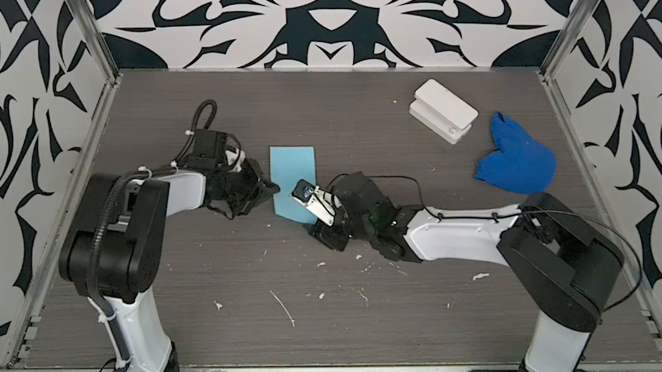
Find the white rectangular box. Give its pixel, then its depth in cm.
(444, 113), 107.1 cm
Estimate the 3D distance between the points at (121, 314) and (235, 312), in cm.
34.1
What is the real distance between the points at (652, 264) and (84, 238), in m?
1.02
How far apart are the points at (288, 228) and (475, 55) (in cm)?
70.5
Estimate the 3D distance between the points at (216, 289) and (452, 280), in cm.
45.1
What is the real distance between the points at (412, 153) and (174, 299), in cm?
59.6
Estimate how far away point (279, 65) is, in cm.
128.0
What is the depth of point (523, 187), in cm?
101.5
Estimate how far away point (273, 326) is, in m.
0.84
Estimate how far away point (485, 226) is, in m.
0.56
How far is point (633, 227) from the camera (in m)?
0.96
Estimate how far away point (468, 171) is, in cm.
104.7
